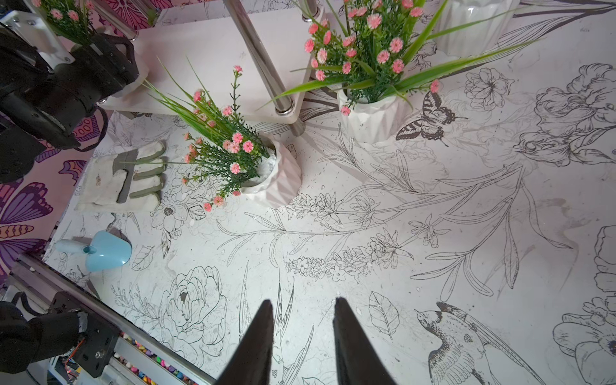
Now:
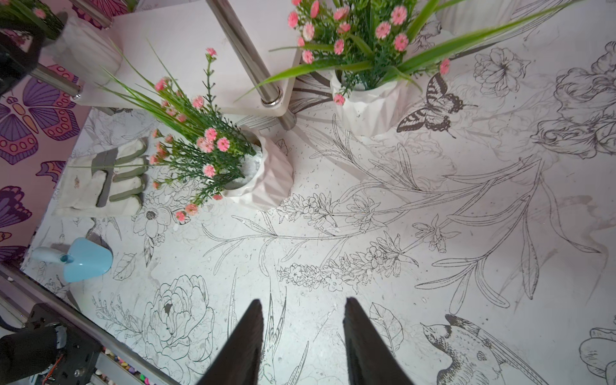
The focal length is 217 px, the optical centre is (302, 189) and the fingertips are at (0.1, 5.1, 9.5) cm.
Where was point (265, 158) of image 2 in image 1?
[278, 160]
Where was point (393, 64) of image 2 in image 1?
[392, 82]
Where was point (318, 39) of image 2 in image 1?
[329, 61]
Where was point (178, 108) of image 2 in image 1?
[209, 115]
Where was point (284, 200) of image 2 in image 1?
[293, 199]
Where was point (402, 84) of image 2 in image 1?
[400, 99]
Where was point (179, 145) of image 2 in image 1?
[206, 147]
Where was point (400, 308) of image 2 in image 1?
[397, 296]
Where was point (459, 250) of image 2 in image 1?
[450, 245]
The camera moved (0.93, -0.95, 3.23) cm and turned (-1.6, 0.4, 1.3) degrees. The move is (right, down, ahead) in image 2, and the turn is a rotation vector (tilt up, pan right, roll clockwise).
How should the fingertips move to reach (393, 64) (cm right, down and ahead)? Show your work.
In image 1: (392, 82)
Lens distortion: small
Without the rotation = (392, 82) rotated by (1.6, -0.4, -1.3) degrees = (389, 73)
Disparity in y = 73 - 64 = 9 px, too small to triangulate
Depth by eye ~ 18.5 cm
Right of the camera ~ 7.8 cm
Down from the camera ~ -9.9 cm
Offset = (right, down, depth) - fingertips = (7.8, -9.9, 18.5) - (0.1, 5.1, 9.5) = (7.7, -15.0, 9.0) cm
Between the fingers? no
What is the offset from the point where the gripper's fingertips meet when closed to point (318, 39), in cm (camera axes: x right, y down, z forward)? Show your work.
In image 1: (329, 61)
Lens distortion: small
Without the rotation = (329, 61) rotated by (1.6, -0.4, -1.3) degrees = (325, 52)
Disparity in y = 52 - 39 = 13 px
Pixels from centre = 52 - 189 = -137 px
Depth = (focal length * move down - pixels from centre * move ahead) / disparity = (217 * (-0.95) - (-137) * 3.23) / 13 = (-206.15 - (-442.51)) / 13 = 236.36 / 13 = 18.2 cm
Right of the camera ~ 1.4 cm
Down from the camera ~ -11.7 cm
Offset = (right, down, depth) - fingertips = (1.4, -11.7, 18.2) - (0.1, 5.1, 9.5) = (1.3, -16.8, 8.7) cm
Between the fingers? no
